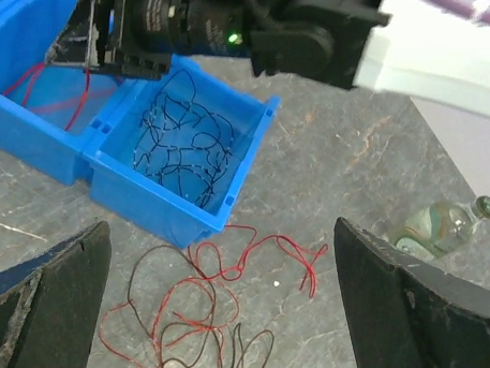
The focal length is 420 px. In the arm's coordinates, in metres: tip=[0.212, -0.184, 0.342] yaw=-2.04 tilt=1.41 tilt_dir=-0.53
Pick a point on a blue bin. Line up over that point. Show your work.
Blue bin: at (172, 156)
Spot straight below the gripper: (107, 356)
Gap right in the picture ≈ 0.048 m
Gap up in the picture ≈ 0.245 m
Picture right, in the arm's axes = (cos(yaw), sin(yaw)) = (cos(-2.04), sin(-2.04)) = (-0.452, -0.892)
Picture up, in the arm's axes = (-sin(yaw), cos(yaw)) = (0.892, -0.452)
Move = gap right × picture right + gap up × picture up = 0.048 × (-0.452, -0.892) + 0.245 × (0.892, -0.452) = (0.197, -0.154) m
Target = tip + move = (0.212, -0.184) + (0.197, -0.154) = (0.409, -0.338) m
Length of the move = √(0.197² + (-0.154)²) = 0.250 m
Lined up before moving (within 0.02 m)? 0.250 ≥ 0.02, so no
